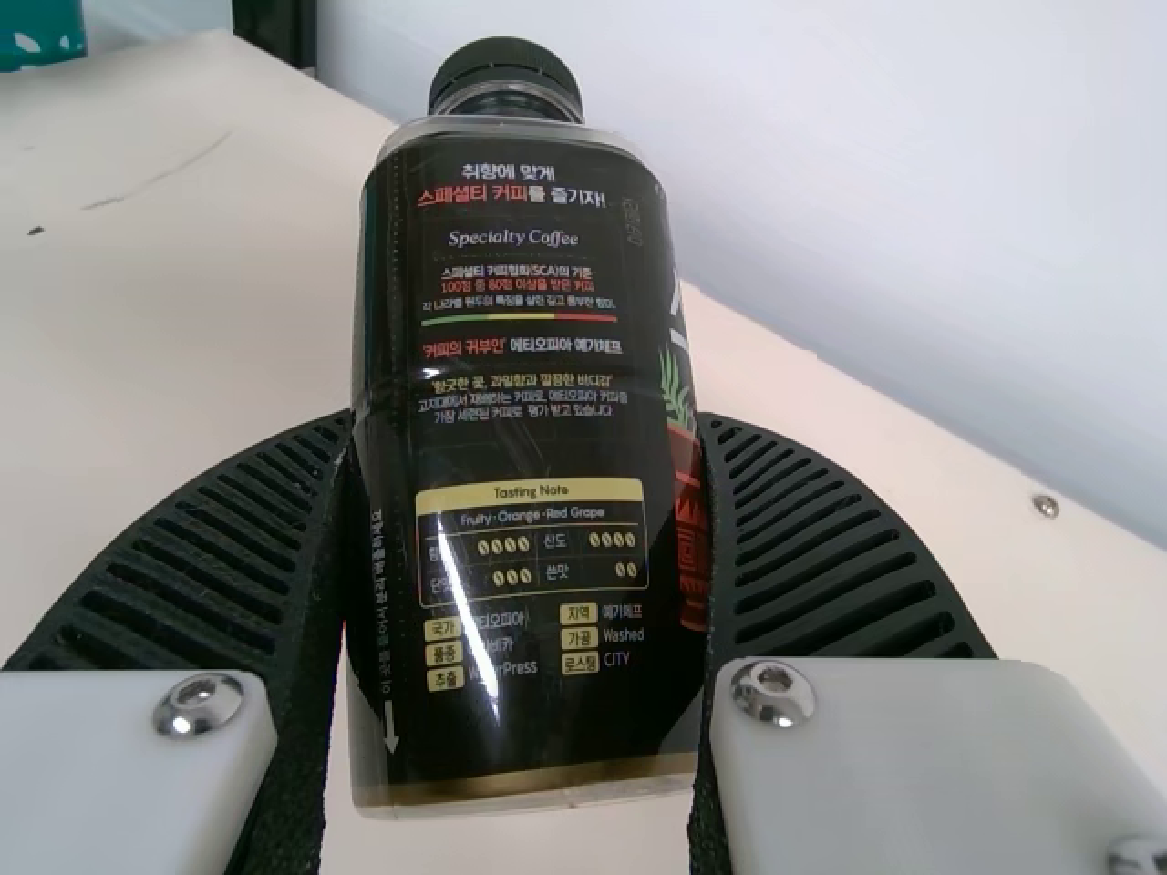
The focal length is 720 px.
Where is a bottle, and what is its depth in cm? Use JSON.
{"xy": [529, 600], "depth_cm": 9.1}
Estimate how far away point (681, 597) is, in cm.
9.7
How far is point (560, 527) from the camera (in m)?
0.094
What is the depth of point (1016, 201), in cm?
37.9
